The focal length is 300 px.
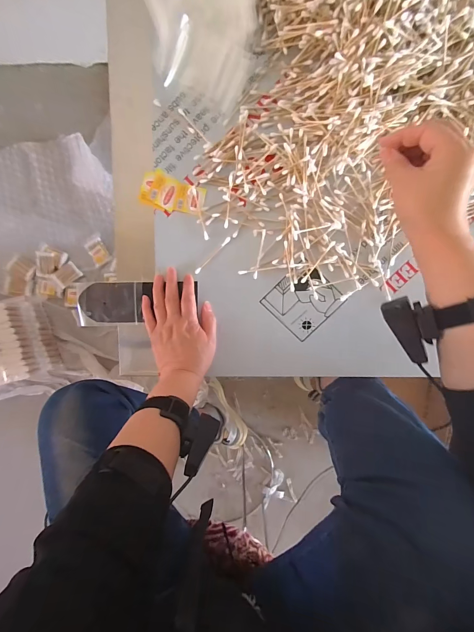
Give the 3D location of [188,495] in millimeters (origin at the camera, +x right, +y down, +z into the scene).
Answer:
(-147, 549, 894)

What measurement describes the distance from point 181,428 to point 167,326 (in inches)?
5.65

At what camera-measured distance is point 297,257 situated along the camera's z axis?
1.456 ft

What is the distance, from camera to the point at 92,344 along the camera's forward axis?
35.46 inches

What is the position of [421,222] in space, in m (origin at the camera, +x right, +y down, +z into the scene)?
(0.182, -0.091, 0.310)

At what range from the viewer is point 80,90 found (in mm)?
907

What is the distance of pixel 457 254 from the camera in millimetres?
296

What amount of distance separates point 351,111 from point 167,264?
0.31 m

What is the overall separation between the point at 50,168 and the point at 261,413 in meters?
0.96

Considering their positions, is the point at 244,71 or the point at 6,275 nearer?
the point at 244,71

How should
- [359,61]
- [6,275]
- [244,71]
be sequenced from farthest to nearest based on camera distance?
[6,275]
[244,71]
[359,61]

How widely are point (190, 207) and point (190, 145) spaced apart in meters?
0.09

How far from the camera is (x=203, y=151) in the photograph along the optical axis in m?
0.44

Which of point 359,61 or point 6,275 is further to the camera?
point 6,275

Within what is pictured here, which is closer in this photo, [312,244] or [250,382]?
[312,244]

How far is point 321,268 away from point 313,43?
0.29 meters

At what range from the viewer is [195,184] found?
0.45 metres

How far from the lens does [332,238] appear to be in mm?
445

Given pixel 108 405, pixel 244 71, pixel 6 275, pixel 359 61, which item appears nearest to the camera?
pixel 359 61

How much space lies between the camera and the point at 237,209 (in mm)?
444

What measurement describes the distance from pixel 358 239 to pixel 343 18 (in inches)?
10.18

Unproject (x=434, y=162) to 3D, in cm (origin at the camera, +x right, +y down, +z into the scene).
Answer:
(18.4, -14.2, 29.6)

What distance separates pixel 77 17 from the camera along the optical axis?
0.85m
